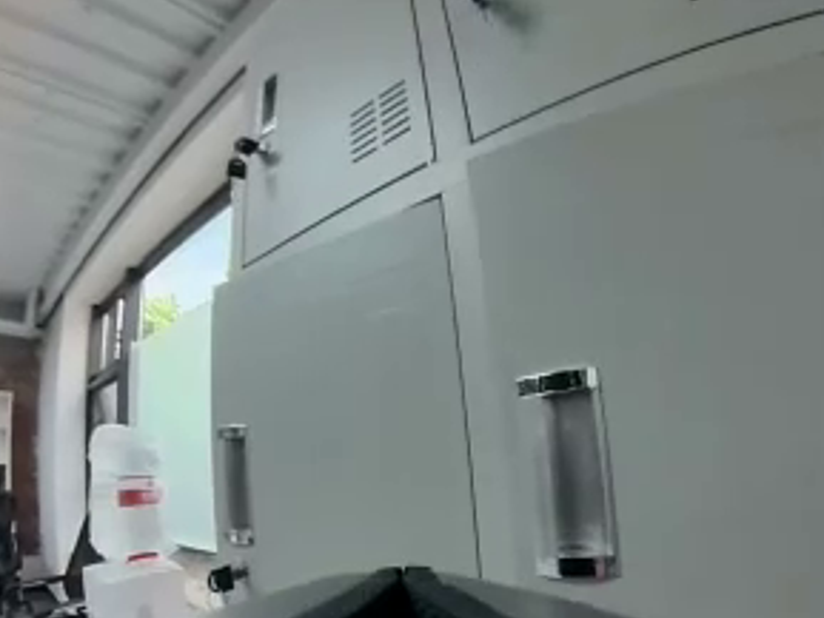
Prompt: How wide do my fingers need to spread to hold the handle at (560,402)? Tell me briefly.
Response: Somewhere near 3.8cm.

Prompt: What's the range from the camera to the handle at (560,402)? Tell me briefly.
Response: Depth: 22.8cm.

